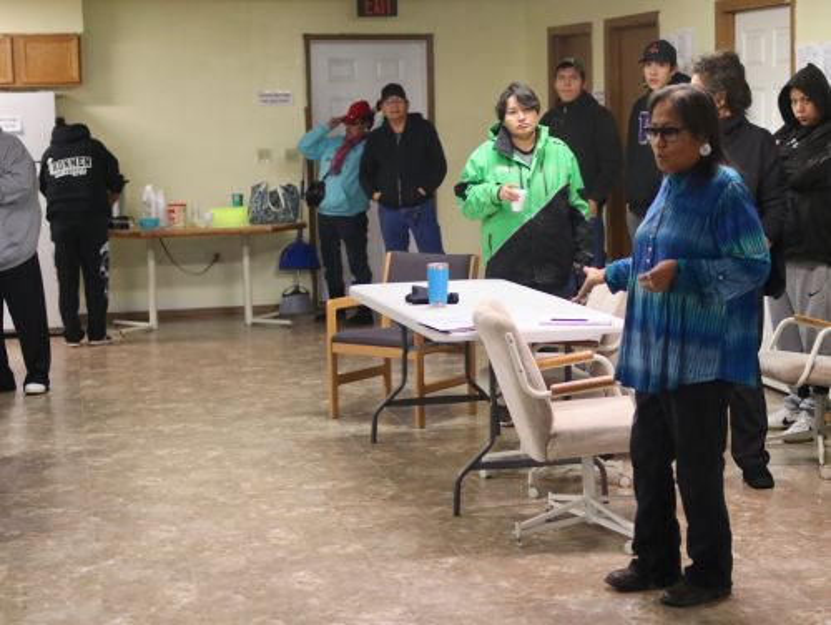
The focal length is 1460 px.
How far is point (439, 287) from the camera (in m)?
5.723
